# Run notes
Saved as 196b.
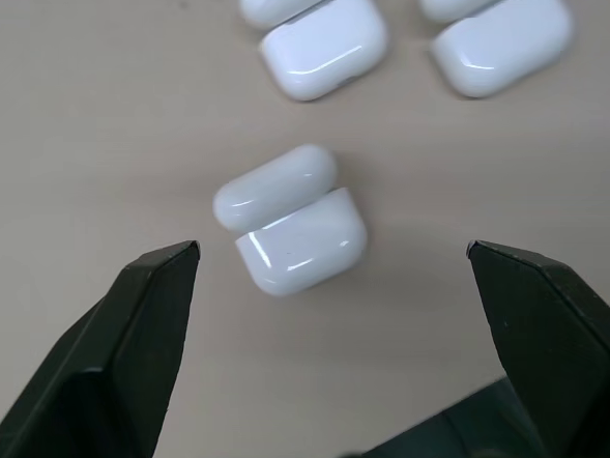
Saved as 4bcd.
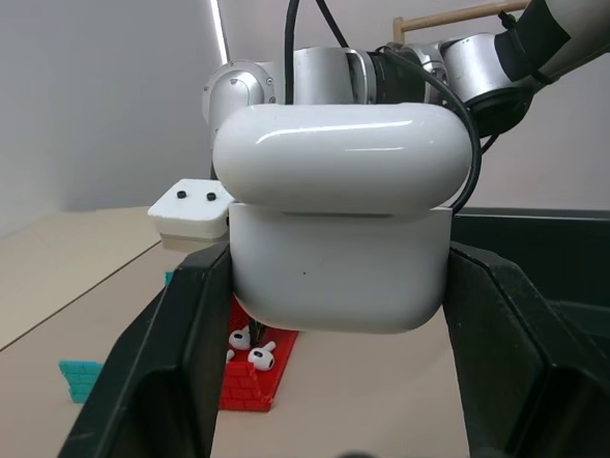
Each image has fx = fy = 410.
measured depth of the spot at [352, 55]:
0.278 meters
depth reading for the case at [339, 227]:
0.088 meters
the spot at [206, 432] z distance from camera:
0.069 meters
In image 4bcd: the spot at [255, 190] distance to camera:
0.080 meters
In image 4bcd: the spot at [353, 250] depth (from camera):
0.088 meters
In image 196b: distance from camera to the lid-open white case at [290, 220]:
0.153 meters
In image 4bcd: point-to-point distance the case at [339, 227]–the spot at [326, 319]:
0.021 meters
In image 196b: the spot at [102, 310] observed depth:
0.065 meters
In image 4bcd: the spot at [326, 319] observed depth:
0.091 meters
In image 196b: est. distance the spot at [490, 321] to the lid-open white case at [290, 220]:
0.081 meters
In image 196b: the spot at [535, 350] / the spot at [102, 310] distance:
0.077 meters
